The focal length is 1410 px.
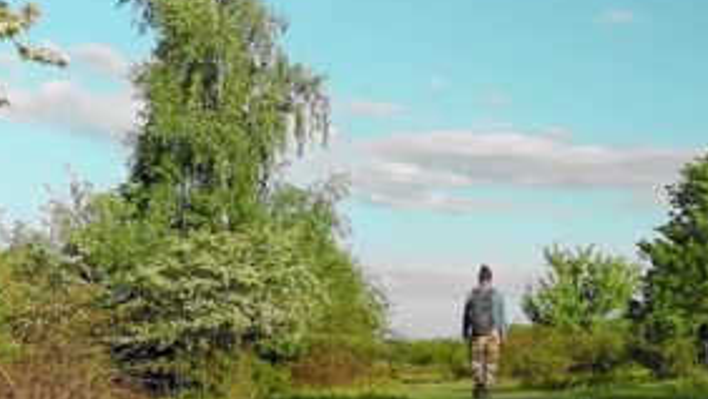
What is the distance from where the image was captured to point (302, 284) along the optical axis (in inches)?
1552

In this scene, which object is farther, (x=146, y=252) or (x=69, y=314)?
(x=146, y=252)

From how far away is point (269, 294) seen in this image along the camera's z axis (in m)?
38.0

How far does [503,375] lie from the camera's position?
3983 cm

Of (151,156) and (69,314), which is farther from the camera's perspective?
(151,156)

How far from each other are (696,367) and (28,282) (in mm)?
16034

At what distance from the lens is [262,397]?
33.5 m

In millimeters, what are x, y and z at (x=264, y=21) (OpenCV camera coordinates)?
(-2685, -5385, 42744)

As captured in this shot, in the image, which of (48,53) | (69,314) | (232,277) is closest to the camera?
(48,53)

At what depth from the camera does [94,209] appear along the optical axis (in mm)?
39830

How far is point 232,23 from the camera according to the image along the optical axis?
4139cm

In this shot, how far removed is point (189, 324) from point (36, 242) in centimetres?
500

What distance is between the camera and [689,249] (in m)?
35.4

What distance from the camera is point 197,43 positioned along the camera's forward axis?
41.2 m

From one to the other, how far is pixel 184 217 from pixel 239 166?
2130 mm

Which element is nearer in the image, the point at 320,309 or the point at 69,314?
the point at 69,314

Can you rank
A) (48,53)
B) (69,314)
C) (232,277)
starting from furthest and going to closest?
(232,277)
(69,314)
(48,53)

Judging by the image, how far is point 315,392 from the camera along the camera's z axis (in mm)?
35701

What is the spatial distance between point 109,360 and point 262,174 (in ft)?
33.1

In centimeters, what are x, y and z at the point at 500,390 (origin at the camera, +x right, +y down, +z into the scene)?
(363, 470, 3497)

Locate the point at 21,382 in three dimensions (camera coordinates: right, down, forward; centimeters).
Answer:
(-562, 309, 2478)

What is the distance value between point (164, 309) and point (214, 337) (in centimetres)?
159

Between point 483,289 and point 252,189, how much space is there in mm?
12947
